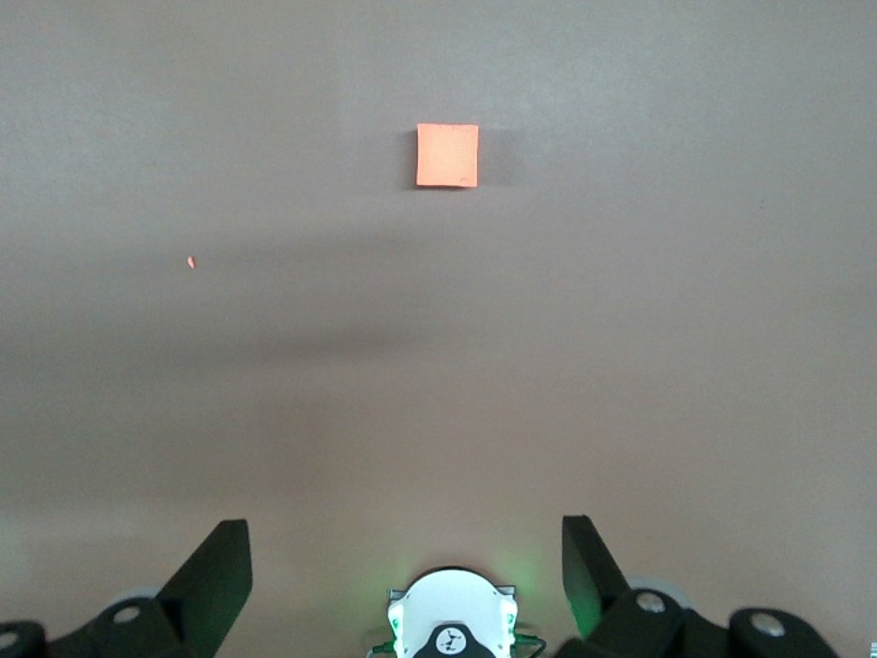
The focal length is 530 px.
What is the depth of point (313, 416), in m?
0.681
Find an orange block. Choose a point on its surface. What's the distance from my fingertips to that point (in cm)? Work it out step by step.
Where the fingertips would meet: at (407, 524), depth ~ 16.4 cm
Orange block: at (446, 144), depth ~ 53.8 cm
Forward = object depth - fingertip depth = 53.8 - 16.4 = 37.4 cm
Right of the fingertips ~ 1.5 cm
Down from the fingertips ~ -24.9 cm
Straight-line distance = sqrt(forward**2 + right**2 + down**2) = sqrt(37.4**2 + 1.5**2 + (-24.9)**2) = 45.0 cm
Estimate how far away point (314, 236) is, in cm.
61.0
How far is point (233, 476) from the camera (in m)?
0.709
